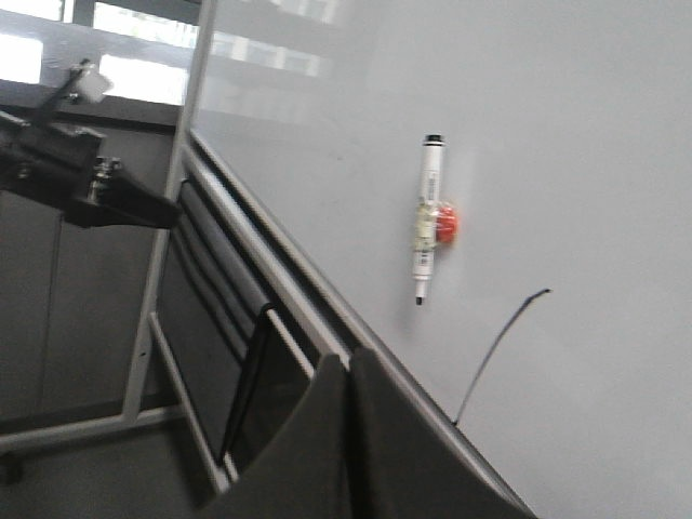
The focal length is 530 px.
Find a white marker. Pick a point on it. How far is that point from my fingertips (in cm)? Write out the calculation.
Where the fingertips would meet: pixel (353, 391), depth ≈ 11.7 cm
White marker: pixel (434, 145), depth ≈ 40.8 cm
Ahead = object depth - fingertip depth = 40.8 - 11.7 = 29.1 cm
Right of the fingertips ≈ 6.4 cm
Down from the fingertips ≈ -11.1 cm
Total distance = sqrt(ahead^2 + right^2 + down^2) = sqrt(29.1^2 + 6.4^2 + (-11.1)^2) = 31.8 cm
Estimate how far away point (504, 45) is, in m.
0.379
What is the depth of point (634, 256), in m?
0.304
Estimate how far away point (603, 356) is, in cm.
31.9
